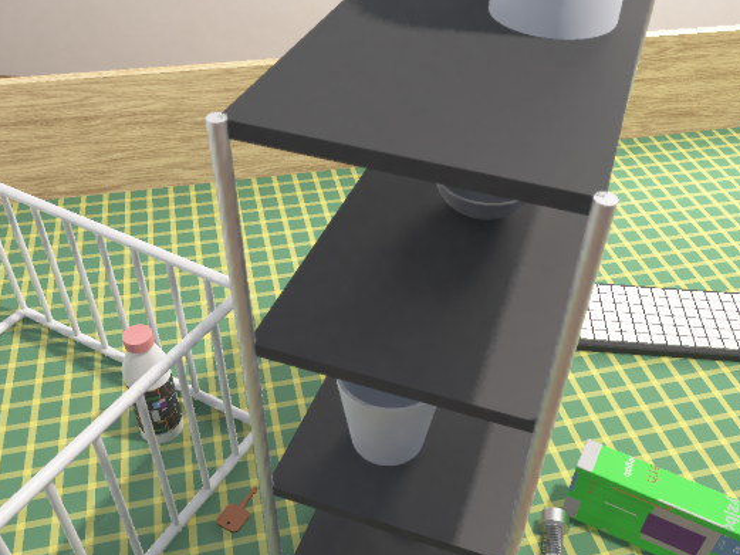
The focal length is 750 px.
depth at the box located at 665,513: 71 cm.
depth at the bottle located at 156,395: 81 cm.
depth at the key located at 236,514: 79 cm.
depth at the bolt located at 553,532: 75 cm.
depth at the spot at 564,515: 76 cm.
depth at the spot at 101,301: 104 cm.
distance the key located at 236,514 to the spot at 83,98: 68 cm.
